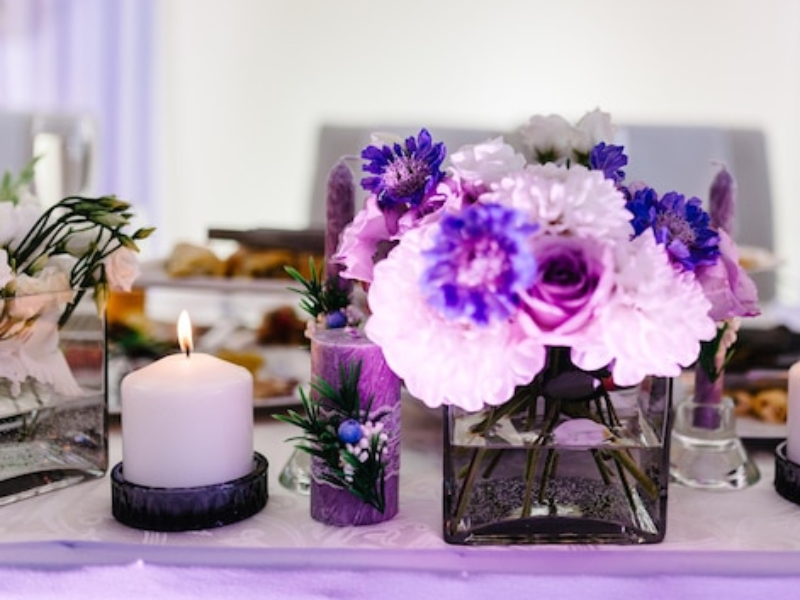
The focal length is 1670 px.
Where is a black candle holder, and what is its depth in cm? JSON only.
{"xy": [189, 502], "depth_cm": 86.3}
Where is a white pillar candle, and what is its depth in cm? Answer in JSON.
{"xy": [187, 420], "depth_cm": 86.5}
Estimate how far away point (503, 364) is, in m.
0.790
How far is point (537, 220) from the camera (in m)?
0.791
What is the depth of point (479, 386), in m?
0.792
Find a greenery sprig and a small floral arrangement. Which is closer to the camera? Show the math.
Greenery sprig: at (343, 435), depth: about 86.9 cm
Small floral arrangement: at (532, 264), depth: about 76.6 cm
Depths: 76.6 < 86.9
Closer: small floral arrangement
